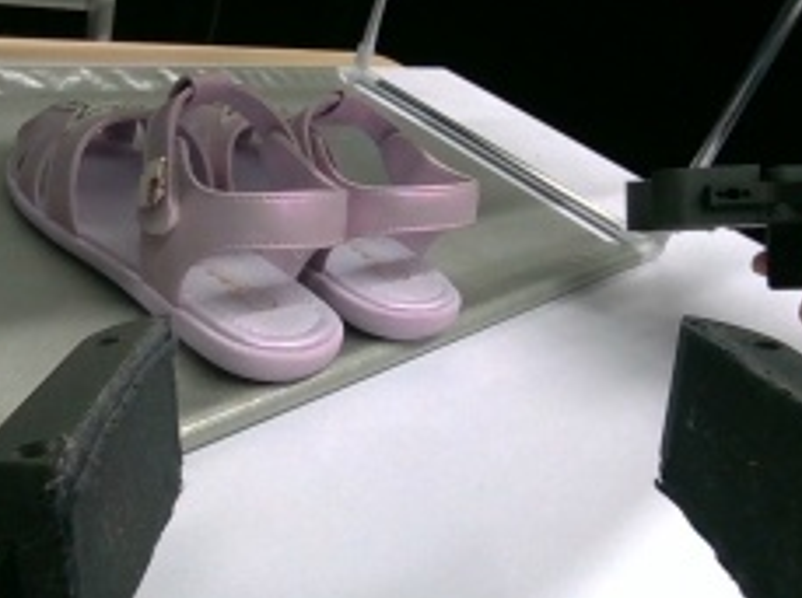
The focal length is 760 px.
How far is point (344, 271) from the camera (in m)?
0.294
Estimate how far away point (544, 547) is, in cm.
23.7
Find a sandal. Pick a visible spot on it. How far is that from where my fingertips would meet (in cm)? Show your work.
Where the fingertips would meet: pixel (422, 365), depth ~ 11.4 cm
Sandal: pixel (201, 236), depth ~ 23.3 cm
Forward = object depth - fingertip depth = 23.3 - 11.4 = 11.9 cm
Right of the fingertips ~ -5.7 cm
Down from the fingertips ~ -3.2 cm
Total distance = sqrt(forward**2 + right**2 + down**2) = sqrt(11.9**2 + (-5.7)**2 + (-3.2)**2) = 13.6 cm
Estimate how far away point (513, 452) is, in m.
0.270
